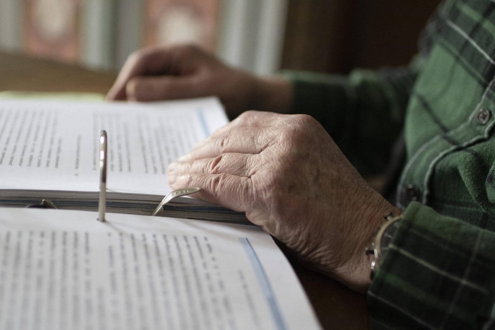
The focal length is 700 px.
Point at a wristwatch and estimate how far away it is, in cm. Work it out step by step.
Pixel: (381, 241)
Endpoints: (369, 276), (392, 215)
Span in pixels = √((392 - 369)² + (276 - 215)²) = 65 px
Real span ≈ 3.6 cm
Depth = focal length × real span / span in pixels = 700 × 3.6 / 65 = 38.8 cm
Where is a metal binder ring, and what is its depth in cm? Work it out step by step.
Pixel: (103, 176)
Endpoints: (102, 221), (104, 130)
Span in pixels = √((104 - 102)² + (221 - 130)²) = 91 px
Real span ≈ 4.9 cm
Depth = focal length × real span / span in pixels = 700 × 4.9 / 91 = 37.7 cm
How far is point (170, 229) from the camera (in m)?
0.377
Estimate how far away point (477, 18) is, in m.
0.530
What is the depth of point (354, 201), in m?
0.397
